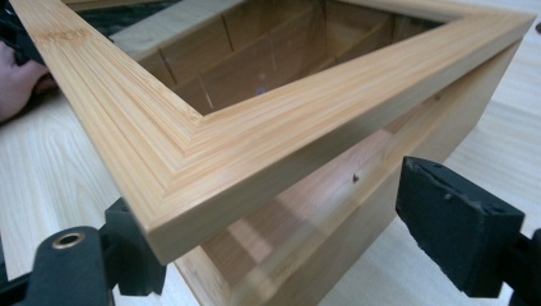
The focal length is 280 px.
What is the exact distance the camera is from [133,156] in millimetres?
68

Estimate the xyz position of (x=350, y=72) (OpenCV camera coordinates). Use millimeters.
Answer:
(29, -29, 98)

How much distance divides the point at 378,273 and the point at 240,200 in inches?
5.42

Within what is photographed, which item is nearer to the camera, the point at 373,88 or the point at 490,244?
the point at 490,244

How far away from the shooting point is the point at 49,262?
0.183 feet

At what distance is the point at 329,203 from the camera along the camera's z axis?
0.118 meters

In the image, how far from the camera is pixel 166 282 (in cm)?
18.4

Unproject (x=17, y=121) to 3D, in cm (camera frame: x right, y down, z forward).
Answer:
(-33.0, -4.0, 36.0)

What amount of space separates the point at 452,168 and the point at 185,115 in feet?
0.658

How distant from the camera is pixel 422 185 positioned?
80 millimetres

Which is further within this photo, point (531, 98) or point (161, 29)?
point (161, 29)

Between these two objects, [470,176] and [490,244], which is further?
[470,176]

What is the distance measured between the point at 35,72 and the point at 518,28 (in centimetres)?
46.4

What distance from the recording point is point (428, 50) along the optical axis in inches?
4.59

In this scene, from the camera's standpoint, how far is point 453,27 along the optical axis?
15.0 cm

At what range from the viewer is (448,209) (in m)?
0.071

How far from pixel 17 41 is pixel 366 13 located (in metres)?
0.378
